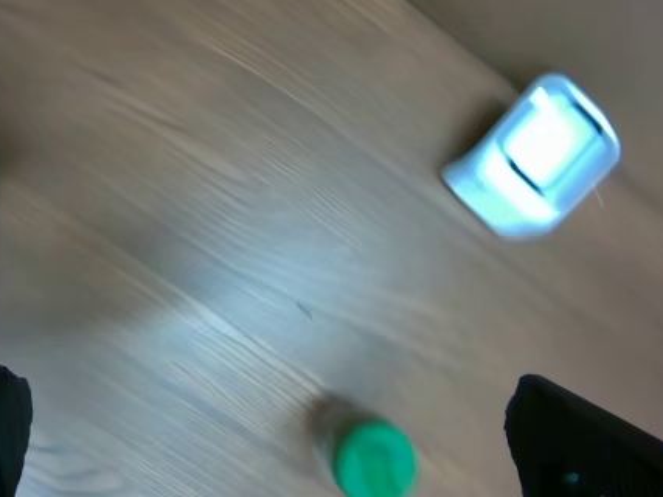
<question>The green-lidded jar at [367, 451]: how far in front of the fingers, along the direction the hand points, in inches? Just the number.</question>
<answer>7.9</answer>
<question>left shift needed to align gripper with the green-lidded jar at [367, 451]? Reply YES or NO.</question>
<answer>NO</answer>
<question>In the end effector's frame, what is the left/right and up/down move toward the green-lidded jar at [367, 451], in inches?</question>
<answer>right 3.2, down 10.4</answer>
